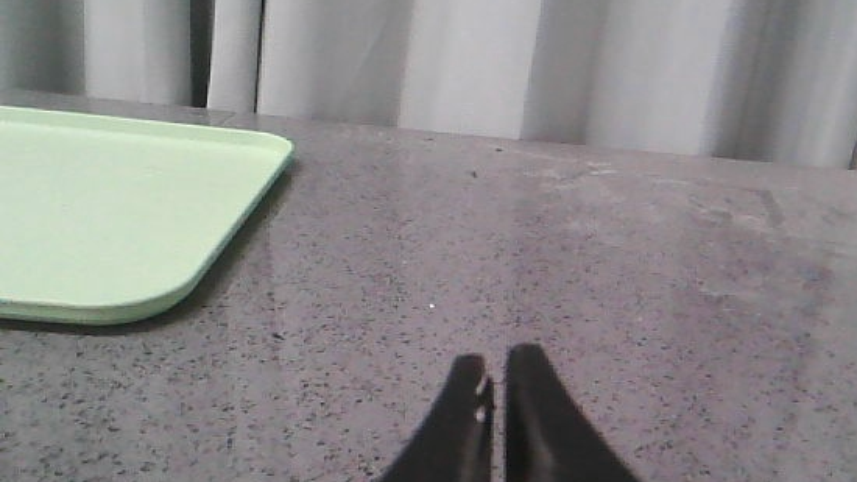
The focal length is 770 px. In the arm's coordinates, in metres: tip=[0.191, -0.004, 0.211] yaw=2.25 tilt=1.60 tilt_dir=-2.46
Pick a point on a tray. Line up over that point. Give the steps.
Tray: at (119, 208)
Spot straight below the gripper: below the picture
Error right in the picture ≈ -0.210 m
Error up in the picture ≈ 0.300 m
Picture right, in the arm's axes = (cos(yaw), sin(yaw)) = (cos(2.25), sin(2.25)) = (-0.628, 0.778)
Picture up, in the arm's axes = (-sin(yaw), cos(yaw)) = (-0.778, -0.628)
Move = error right × picture right + error up × picture up = -0.210 × (-0.628, 0.778) + 0.300 × (-0.778, -0.628) = (-0.102, -0.352) m
Goal = tip + move = (0.191, -0.004) + (-0.102, -0.352) = (0.089, -0.356) m
Length of the move = √((-0.102)² + (-0.352)²) = 0.366 m
Already lined up (within 0.02 m)? 0.366 ≥ 0.02, so no
